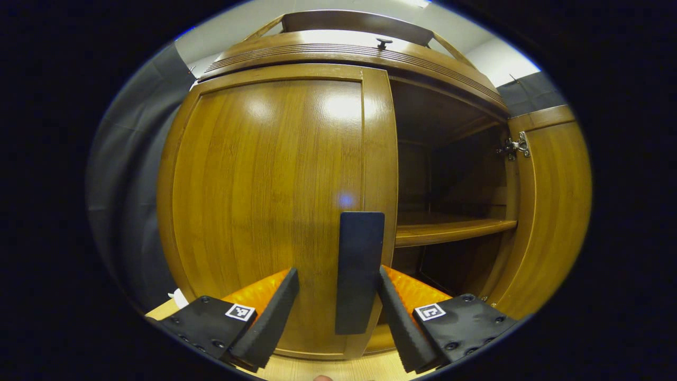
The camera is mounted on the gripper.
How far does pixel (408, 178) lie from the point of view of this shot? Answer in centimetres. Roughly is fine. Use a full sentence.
Measured from the camera, pixel (408, 178) is 51 centimetres away.

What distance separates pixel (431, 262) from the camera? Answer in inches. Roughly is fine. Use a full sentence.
Pixel (431, 262) sits 18 inches from the camera.

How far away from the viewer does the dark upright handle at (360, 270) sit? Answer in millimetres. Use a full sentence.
Looking through the camera, the dark upright handle at (360, 270) is about 120 millimetres away.

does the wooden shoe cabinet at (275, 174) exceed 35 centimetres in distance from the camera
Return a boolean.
False

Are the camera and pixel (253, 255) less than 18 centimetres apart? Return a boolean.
True

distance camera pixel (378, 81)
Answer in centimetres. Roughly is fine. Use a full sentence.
Pixel (378, 81) lies at roughly 15 centimetres from the camera.

